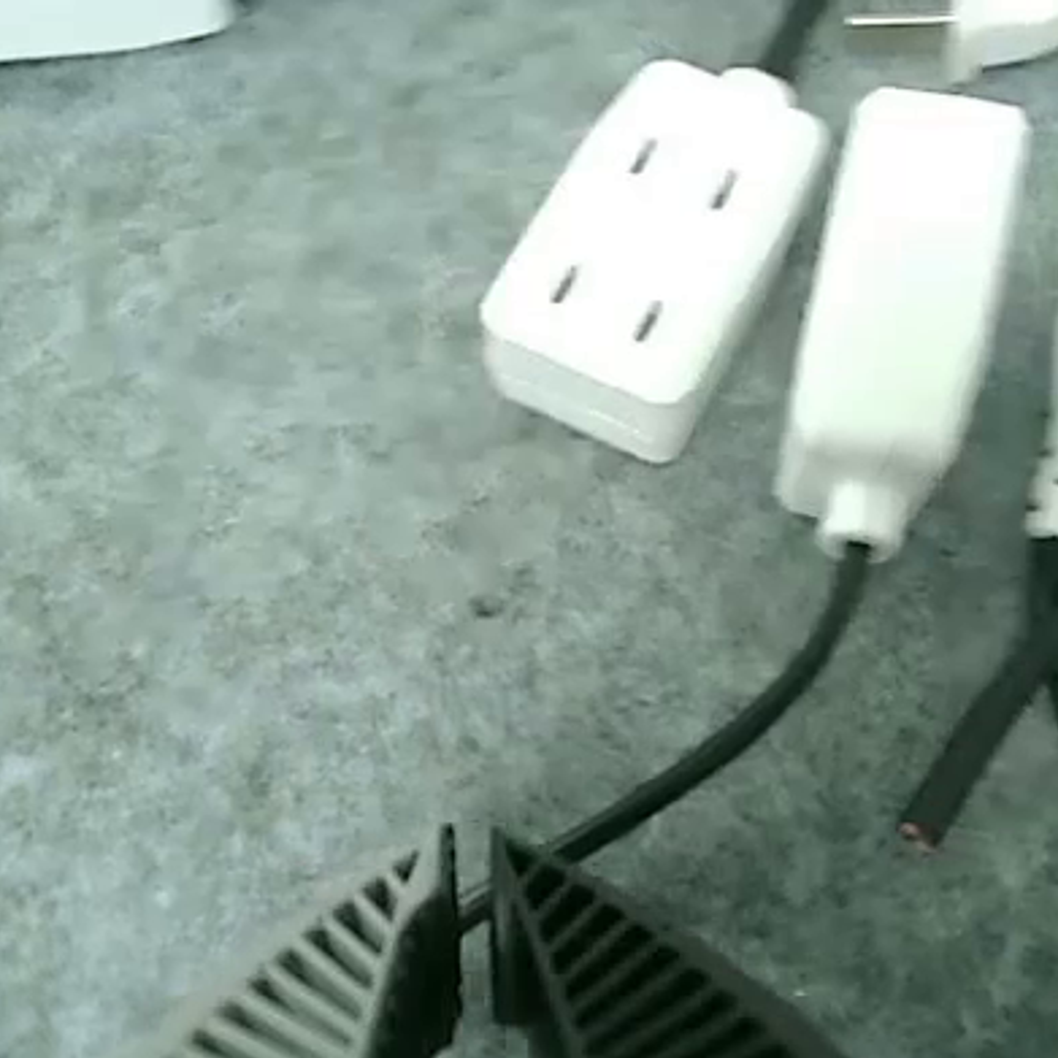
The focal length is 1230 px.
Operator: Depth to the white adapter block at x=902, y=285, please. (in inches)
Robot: Looks like 5.0 inches.
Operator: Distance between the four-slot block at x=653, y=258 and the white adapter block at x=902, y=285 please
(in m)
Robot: Estimated: 0.029 meters.
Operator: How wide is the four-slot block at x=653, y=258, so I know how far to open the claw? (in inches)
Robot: That'd be about 1.1 inches.
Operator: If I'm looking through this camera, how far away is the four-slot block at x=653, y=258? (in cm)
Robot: About 14.1 centimeters.
